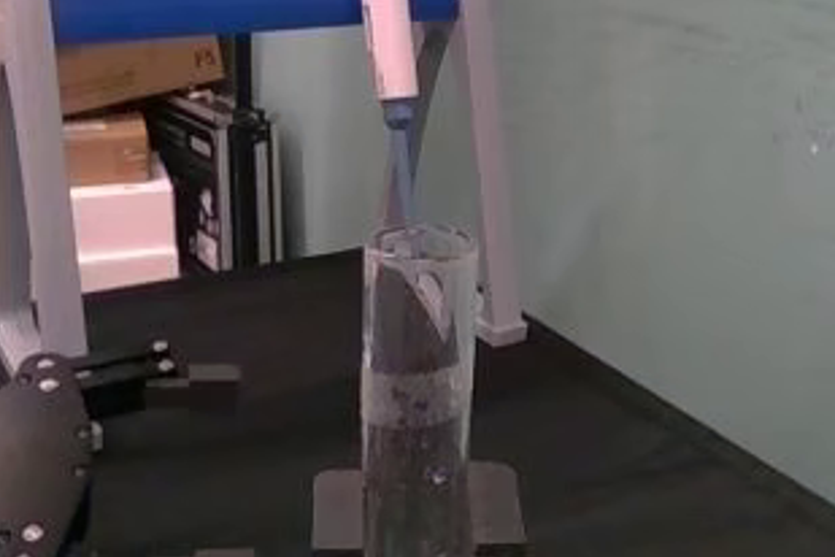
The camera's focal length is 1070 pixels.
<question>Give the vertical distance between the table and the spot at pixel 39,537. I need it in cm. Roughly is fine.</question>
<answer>12 cm</answer>
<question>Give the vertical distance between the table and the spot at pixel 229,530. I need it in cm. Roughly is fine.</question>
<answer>0 cm</answer>
